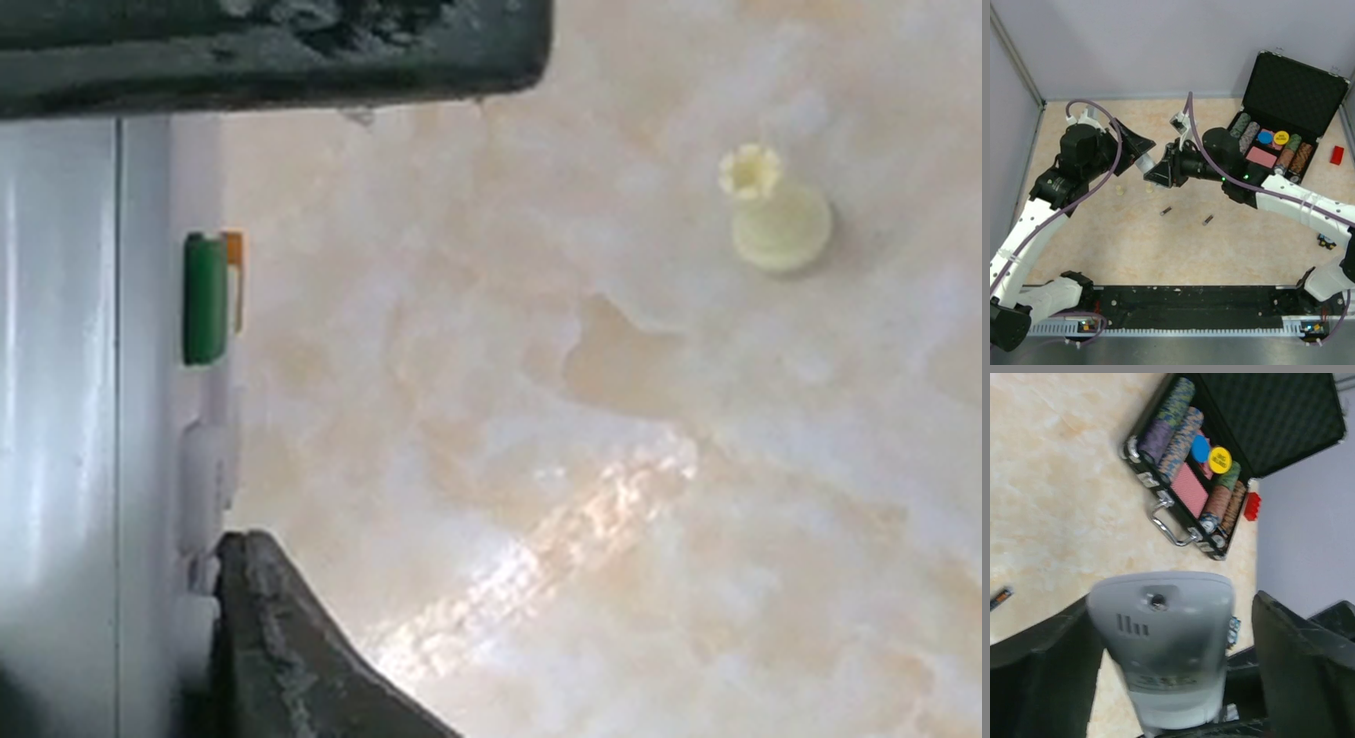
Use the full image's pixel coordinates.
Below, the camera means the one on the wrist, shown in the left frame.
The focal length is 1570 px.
From the camera, the spot at pixel (543,377) is more distant than the spot at pixel (226,8) by 36 cm.
The 3D distance between the spot at pixel (226,8) and the remote at (70,410) comes to 4 cm.
Relative to the camera, the remote at (70,410) sits at a depth of 11 cm.
The estimated distance from the spot at pixel (644,497) to the spot at pixel (366,519) is 8 cm.
The spot at pixel (70,485) lies at a distance from the spot at pixel (618,316) of about 34 cm.
In camera coordinates, the spot at pixel (70,485) has a depth of 11 cm.
